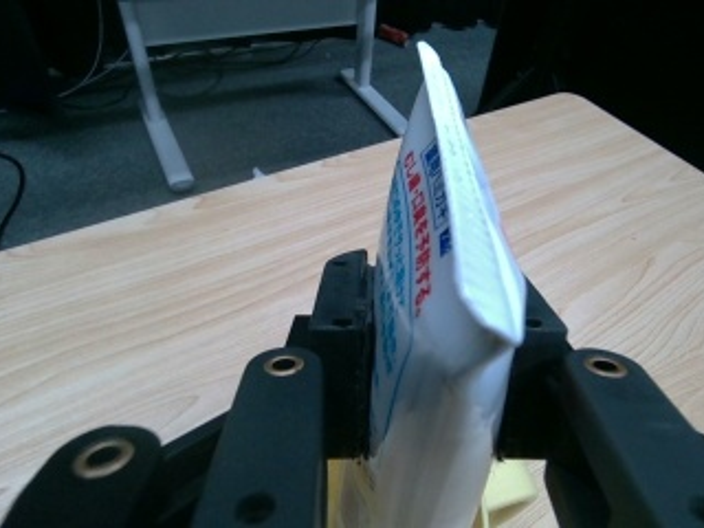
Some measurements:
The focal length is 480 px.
Q: closer one? the spot at [445, 192] / the spot at [485, 38]
A: the spot at [445, 192]
Q: Which is closer: the spot at [337, 51], the spot at [190, 168]?
A: the spot at [190, 168]
Q: nearer the camera? the spot at [91, 465] or the spot at [38, 130]
A: the spot at [91, 465]
Q: If I drew a straight line from the spot at [91, 465] to the spot at [445, 192], how long would it be? In cm, please.
A: 6 cm
Q: i need the depth for the spot at [36, 47]
In cm, please.
A: 122 cm
